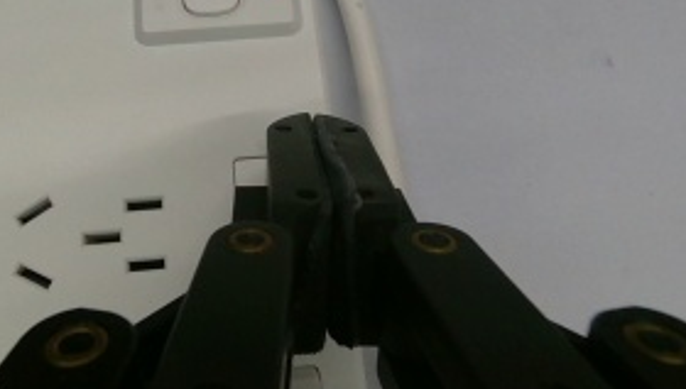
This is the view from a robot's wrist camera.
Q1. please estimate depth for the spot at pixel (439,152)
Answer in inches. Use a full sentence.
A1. The distance from the camera to the spot at pixel (439,152) is 5.9 inches.

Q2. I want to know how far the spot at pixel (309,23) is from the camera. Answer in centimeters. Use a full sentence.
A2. From where the picture was taken, the spot at pixel (309,23) is about 12.5 centimeters away.

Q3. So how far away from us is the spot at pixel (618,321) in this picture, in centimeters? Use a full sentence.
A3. Seen from the camera, the spot at pixel (618,321) lies at a depth of 6.7 centimeters.

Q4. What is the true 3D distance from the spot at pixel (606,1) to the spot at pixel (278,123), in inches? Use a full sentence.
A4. The direct distance between the spot at pixel (606,1) and the spot at pixel (278,123) works out to 4.6 inches.

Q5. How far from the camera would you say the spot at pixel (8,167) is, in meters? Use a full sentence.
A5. The spot at pixel (8,167) lies at roughly 0.107 meters from the camera.

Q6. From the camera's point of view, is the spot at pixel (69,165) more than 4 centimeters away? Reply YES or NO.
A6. YES

